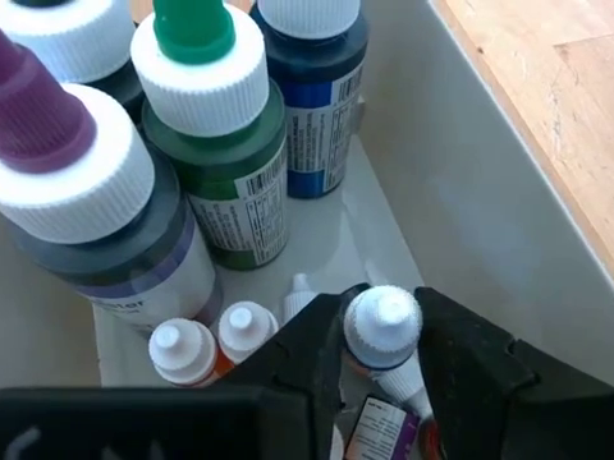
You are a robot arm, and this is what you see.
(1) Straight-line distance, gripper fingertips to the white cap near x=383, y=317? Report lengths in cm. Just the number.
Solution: 2.3
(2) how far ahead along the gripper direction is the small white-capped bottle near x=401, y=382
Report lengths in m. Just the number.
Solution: 0.018
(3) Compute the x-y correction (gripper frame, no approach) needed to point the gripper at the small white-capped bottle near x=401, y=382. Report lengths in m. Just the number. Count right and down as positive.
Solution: [0.011, 0.041]
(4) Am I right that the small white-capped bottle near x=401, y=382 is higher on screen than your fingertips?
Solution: no
